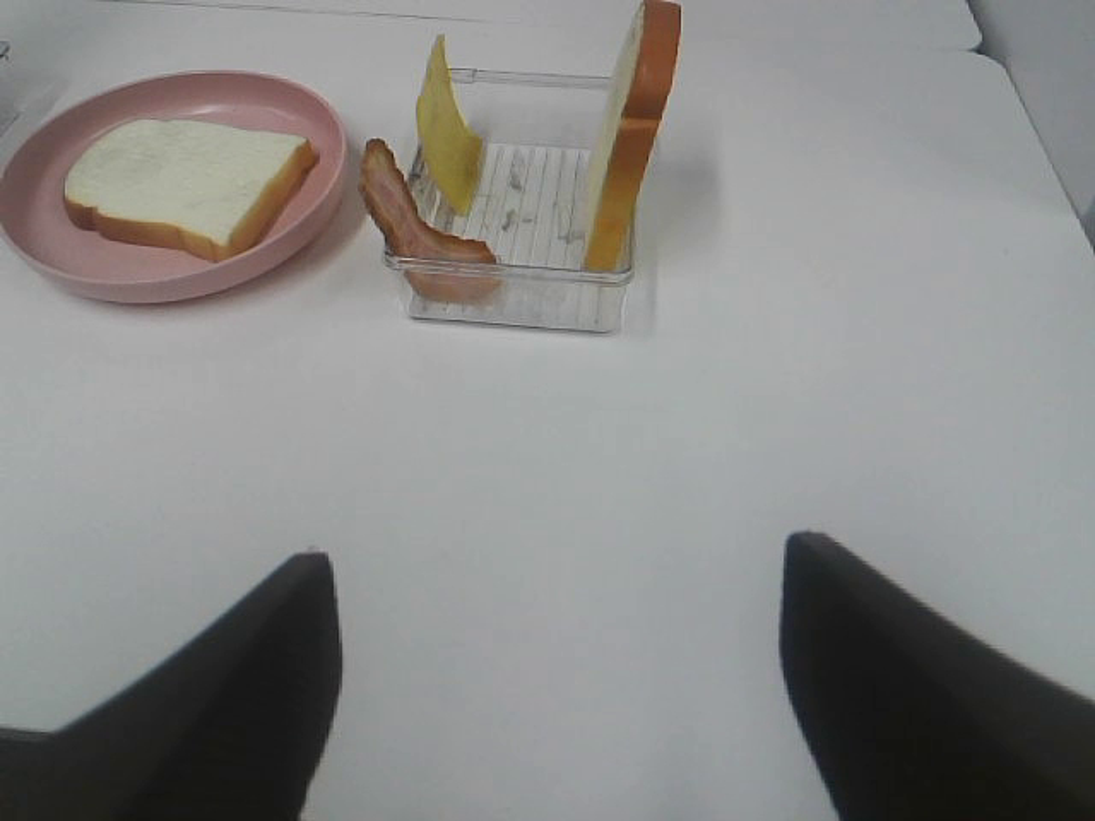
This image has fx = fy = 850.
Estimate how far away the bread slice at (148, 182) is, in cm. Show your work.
Physical size ~ 12.7 cm
Edges: (70, 171), (285, 202)
Apparent size = sqrt((285 - 70)**2 + (202 - 171)**2) = 217 px
Distance from the camera = focal length * physical size / apparent size = 850 * 12.7 / 217 = 49.7 cm
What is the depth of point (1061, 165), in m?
0.559
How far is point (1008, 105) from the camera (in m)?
0.609
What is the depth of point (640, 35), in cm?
41.9
